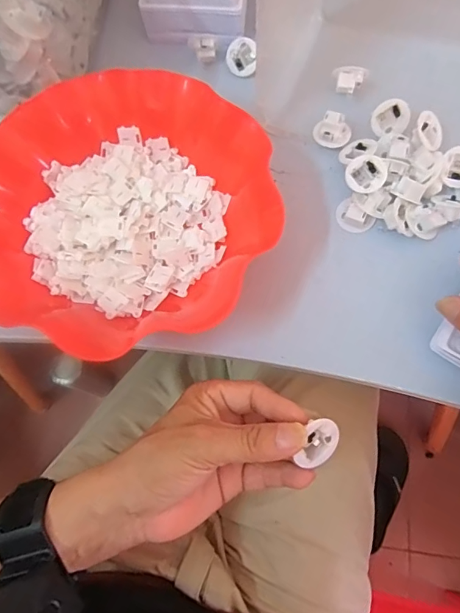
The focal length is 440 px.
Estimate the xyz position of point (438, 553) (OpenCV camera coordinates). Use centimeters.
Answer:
(41.7, 49.2, 88.0)

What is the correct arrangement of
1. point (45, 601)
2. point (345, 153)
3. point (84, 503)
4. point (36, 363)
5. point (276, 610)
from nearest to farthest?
point (45, 601) → point (84, 503) → point (276, 610) → point (345, 153) → point (36, 363)

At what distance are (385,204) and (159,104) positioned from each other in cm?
20.2

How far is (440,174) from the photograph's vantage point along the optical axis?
0.354m

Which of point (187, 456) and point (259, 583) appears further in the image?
point (259, 583)

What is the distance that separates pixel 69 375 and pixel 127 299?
1.949 ft

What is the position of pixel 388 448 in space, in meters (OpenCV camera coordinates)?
(0.341, 0.306, 0.950)

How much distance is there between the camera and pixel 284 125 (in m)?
0.407

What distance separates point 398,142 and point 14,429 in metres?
1.019

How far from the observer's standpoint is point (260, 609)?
0.347m

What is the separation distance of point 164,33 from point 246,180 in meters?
0.214

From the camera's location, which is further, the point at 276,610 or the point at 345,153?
the point at 345,153

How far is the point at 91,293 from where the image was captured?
351 millimetres

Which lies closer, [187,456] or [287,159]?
[187,456]

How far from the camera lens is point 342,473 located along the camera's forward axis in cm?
36.1

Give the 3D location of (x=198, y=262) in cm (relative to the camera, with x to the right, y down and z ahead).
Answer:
(-2.5, -3.6, 36.1)

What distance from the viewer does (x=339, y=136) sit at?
382 mm

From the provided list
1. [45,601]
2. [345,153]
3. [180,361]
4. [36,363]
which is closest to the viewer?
[45,601]

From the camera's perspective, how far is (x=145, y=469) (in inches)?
10.54

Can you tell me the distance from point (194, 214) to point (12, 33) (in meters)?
0.181

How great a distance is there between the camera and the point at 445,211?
1.137ft

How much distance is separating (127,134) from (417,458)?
87.2 cm

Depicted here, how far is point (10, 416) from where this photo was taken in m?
1.042
